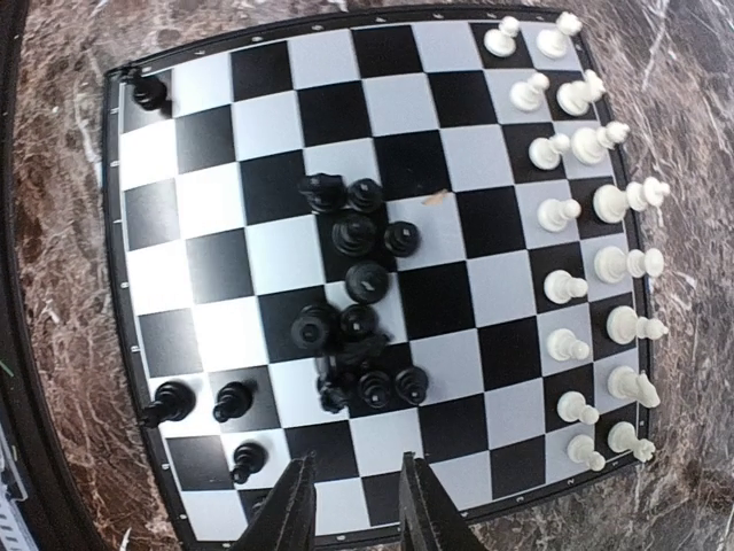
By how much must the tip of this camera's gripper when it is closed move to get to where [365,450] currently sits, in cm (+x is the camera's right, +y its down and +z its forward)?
(0.4, 3.0, 7.9)

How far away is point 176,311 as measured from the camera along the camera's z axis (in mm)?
171

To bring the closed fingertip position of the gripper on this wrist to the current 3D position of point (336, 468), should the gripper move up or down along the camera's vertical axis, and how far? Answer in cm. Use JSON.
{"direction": "down", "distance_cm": 4.0}

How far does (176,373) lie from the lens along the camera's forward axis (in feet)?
0.56

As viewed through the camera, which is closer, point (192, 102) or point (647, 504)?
point (192, 102)

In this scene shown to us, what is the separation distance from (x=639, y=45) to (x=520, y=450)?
10.97 inches

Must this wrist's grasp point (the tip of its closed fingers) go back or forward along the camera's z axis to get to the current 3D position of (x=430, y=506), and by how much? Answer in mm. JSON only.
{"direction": "back", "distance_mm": 24}

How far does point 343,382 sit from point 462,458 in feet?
0.24

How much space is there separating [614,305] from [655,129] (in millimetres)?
130

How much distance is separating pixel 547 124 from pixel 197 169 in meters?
0.17

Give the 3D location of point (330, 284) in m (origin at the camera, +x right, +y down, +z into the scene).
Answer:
(-0.011, 0.003, 0.172)

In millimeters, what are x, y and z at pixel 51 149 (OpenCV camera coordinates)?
(-191, -79, 186)

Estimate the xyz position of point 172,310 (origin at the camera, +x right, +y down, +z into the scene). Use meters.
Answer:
(-0.086, 0.016, 0.171)

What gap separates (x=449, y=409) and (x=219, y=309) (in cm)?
11.5

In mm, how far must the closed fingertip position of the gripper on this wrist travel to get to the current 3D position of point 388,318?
87

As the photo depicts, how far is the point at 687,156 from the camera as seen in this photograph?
0.640 feet

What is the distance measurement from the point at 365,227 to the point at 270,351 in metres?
0.07

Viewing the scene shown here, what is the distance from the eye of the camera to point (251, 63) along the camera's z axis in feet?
0.57

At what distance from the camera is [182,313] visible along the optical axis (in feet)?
0.56

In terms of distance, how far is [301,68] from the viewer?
173 millimetres

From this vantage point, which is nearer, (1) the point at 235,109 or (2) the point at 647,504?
(1) the point at 235,109

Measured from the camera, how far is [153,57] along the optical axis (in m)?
0.17

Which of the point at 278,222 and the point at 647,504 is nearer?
the point at 278,222

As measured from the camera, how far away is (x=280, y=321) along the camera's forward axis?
0.17 metres

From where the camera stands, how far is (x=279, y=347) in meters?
0.17
